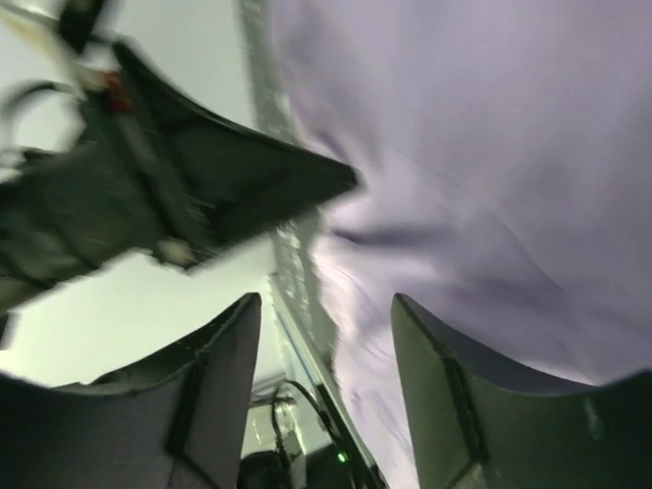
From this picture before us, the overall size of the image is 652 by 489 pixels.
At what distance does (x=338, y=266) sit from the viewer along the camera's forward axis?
28.9 centimetres

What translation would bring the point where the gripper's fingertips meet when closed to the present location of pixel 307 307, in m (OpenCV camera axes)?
(-0.025, 0.049, 0.322)

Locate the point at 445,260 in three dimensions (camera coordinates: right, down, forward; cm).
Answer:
(5.2, 0.5, 18.0)

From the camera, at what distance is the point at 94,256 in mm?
180

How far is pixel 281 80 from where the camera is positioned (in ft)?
1.019

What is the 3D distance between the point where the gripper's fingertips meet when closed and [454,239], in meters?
0.063

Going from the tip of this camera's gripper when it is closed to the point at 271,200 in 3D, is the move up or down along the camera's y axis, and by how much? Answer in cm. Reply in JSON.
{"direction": "up", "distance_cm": 4.2}

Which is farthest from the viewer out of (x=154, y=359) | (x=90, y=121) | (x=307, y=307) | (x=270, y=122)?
(x=307, y=307)

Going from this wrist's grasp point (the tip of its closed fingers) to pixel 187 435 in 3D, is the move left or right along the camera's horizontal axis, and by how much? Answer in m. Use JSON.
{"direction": "left", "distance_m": 0.025}

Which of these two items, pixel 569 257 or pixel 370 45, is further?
pixel 370 45

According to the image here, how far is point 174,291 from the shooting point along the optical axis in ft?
1.945

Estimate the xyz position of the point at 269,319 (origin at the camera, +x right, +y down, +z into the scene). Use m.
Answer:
(-0.109, 0.127, 0.718)

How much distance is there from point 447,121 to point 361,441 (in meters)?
0.383

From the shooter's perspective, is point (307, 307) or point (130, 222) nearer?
point (130, 222)

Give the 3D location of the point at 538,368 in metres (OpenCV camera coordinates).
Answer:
(0.078, 0.045, 0.147)

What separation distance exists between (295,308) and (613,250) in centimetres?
44.8

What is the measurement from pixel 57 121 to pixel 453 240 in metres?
0.426

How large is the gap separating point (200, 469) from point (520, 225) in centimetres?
11.9

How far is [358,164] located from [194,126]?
9.5 cm

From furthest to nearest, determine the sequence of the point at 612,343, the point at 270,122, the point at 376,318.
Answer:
the point at 270,122
the point at 376,318
the point at 612,343

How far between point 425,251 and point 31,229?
17.5cm

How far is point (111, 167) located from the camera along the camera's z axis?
16.2 cm

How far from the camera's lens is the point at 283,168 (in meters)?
0.186

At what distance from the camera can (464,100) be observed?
0.142 meters

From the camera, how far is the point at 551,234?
4.91 inches

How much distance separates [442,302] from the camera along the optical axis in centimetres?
19.6

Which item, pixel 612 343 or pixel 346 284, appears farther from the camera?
pixel 346 284
